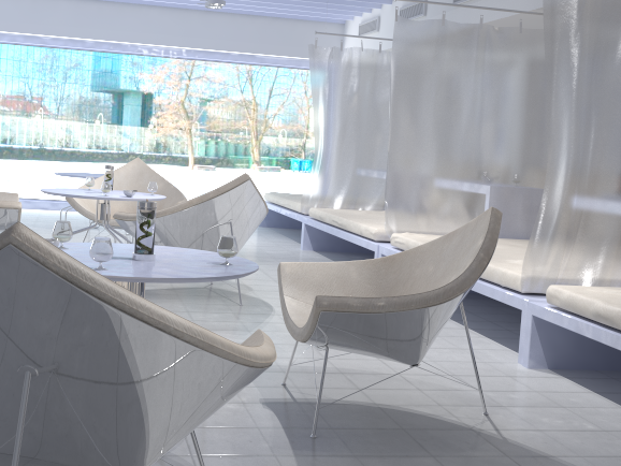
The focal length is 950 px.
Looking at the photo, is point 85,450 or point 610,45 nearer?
point 85,450

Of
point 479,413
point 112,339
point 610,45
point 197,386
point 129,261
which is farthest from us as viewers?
point 610,45

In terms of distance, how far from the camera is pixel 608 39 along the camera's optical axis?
438 cm

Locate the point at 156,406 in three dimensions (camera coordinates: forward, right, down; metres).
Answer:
(1.89, -0.31, 0.34)

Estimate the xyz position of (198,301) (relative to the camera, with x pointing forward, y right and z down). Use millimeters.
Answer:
(5503, -650, 393)

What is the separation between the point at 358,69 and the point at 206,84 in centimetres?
468

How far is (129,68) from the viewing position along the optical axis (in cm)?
1261

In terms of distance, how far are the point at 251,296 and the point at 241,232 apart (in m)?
0.42

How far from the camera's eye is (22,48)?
12259 mm

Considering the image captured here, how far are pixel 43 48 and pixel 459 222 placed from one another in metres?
7.62

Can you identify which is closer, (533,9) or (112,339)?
(112,339)

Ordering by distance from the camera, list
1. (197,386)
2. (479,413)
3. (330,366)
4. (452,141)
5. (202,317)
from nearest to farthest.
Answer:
(197,386)
(479,413)
(330,366)
(202,317)
(452,141)

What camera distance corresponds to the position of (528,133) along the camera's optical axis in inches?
265

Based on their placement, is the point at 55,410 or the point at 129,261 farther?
the point at 129,261

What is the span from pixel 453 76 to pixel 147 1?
538 centimetres

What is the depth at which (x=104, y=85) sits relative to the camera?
1256 centimetres

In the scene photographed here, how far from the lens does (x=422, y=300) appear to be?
3.00 meters

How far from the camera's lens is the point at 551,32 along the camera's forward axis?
14.2ft

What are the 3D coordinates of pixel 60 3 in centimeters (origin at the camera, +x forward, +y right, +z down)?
(1063, -284, -261)

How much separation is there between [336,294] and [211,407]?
1756 millimetres

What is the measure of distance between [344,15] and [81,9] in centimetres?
304

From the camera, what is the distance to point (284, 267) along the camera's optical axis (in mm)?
3744

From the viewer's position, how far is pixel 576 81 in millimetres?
4306
